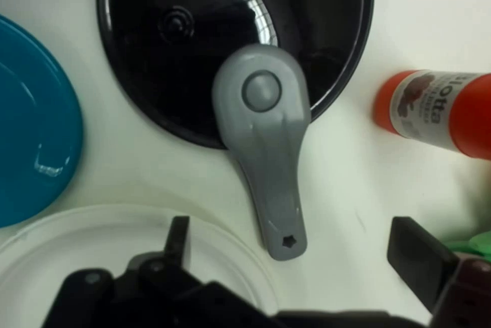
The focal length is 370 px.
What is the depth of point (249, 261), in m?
0.202
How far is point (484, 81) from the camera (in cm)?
13.3
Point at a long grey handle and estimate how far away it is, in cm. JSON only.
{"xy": [268, 166], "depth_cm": 17.6}
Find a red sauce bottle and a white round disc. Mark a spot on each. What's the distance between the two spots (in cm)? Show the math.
Red sauce bottle: at (486, 116), depth: about 12.6 cm
White round disc: at (93, 241), depth: about 19.2 cm
Offset across the image: about 16.5 cm
Depth offset = 19.2 - 12.6 = 6.6 cm
Distance = sqrt(offset across the image^2 + depth offset^2) = sqrt(16.5^2 + 6.6^2) = 17.8 cm
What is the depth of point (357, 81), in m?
0.186
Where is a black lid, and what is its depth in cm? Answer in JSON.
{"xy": [189, 70], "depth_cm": 16.6}
